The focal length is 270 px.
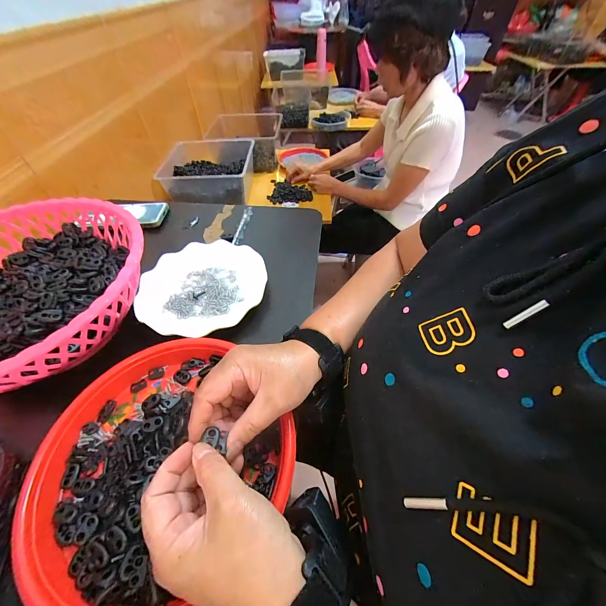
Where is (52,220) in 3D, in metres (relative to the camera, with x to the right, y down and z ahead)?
(-0.376, -0.123, 0.409)

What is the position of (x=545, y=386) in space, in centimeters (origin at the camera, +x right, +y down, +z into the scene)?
(13.6, 4.7, 15.4)

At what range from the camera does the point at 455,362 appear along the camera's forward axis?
7.23 inches

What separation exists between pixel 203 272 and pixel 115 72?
2.329 feet

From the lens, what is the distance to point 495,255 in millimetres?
196

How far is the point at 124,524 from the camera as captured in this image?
0.23 m

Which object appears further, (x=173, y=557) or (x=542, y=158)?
(x=542, y=158)

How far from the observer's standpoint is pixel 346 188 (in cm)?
101.1

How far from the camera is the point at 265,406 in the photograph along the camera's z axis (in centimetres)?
23.0

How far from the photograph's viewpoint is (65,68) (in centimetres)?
57.1

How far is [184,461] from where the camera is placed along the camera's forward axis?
0.21 metres

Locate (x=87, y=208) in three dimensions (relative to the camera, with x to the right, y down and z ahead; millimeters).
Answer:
(-321, -141, 406)

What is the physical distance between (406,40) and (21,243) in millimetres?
883

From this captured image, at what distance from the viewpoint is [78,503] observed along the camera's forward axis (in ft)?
0.82

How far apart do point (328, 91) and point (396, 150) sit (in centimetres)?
106.6

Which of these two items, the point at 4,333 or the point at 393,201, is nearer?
the point at 4,333

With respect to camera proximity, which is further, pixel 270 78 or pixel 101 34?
pixel 270 78

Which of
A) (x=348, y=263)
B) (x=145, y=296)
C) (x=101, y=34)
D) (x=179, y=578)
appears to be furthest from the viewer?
(x=348, y=263)

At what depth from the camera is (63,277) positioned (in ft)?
1.13

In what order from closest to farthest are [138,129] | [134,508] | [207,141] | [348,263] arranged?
[134,508] → [138,129] → [207,141] → [348,263]

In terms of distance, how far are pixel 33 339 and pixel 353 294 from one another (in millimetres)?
357

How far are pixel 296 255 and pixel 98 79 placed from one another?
71.0 cm

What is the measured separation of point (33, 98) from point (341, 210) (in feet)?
2.57
